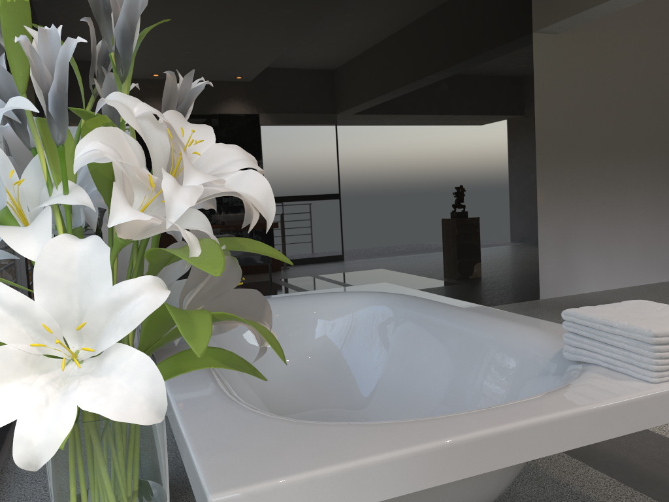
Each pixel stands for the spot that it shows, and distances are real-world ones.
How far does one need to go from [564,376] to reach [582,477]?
21.2 inches

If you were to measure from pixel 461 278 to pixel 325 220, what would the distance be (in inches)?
51.6

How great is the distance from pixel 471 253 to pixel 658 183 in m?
2.25

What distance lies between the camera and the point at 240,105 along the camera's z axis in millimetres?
4052

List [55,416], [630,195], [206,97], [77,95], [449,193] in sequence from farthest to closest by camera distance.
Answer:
1. [630,195]
2. [449,193]
3. [206,97]
4. [77,95]
5. [55,416]

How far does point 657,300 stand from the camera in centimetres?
483

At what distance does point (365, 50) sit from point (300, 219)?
139 cm

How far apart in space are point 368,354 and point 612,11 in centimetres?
352

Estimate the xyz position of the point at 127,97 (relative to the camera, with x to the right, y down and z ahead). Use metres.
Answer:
(-0.23, -0.17, 0.65)

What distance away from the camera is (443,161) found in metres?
4.69

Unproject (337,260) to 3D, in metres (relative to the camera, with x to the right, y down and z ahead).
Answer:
(0.02, 0.12, 4.39)

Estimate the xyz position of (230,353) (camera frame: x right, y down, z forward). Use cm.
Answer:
(-13, 14, 73)

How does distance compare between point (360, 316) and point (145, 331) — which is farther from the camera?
point (360, 316)

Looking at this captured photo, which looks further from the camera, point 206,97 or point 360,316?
point 206,97

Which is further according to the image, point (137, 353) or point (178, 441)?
point (178, 441)

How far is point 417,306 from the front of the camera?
259 centimetres

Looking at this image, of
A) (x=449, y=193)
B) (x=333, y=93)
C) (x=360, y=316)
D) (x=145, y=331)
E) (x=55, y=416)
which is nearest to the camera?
(x=55, y=416)

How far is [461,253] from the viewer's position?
4.80 m

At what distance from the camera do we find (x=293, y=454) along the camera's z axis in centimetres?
108

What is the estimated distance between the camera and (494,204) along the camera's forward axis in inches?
193

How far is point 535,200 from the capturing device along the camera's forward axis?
5.07 meters

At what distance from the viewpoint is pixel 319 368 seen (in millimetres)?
2783

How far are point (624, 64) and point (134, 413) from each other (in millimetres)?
5922
